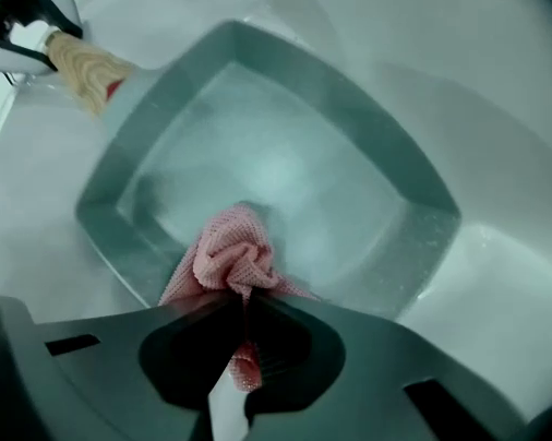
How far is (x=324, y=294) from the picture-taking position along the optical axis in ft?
0.402

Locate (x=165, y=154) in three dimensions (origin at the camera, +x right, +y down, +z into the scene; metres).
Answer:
(-0.078, -0.047, 0.095)

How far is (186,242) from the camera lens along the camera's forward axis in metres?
0.106

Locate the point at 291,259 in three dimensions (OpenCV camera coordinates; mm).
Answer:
(11, 28, 117)

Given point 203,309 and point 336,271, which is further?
point 336,271

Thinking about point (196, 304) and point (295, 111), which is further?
point (295, 111)

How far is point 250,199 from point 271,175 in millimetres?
21

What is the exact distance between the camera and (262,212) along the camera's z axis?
0.361 ft

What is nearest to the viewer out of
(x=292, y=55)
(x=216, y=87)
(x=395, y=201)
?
(x=292, y=55)

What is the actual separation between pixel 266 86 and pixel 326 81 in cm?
4.4

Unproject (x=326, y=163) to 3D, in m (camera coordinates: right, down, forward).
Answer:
(0.036, -0.040, 0.111)

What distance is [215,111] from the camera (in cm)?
9.6

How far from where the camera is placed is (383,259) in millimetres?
116

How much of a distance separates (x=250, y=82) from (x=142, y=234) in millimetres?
141

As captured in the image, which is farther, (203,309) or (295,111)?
(295,111)

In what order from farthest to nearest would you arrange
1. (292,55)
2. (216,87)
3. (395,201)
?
(395,201) → (216,87) → (292,55)

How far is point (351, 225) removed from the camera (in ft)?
0.390

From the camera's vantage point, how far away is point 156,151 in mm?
93

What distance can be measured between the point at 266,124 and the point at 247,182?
0.140 ft

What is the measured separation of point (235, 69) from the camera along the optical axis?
92 mm

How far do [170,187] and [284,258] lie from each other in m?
0.095

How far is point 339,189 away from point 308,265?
0.194ft

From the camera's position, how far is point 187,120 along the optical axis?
0.093m
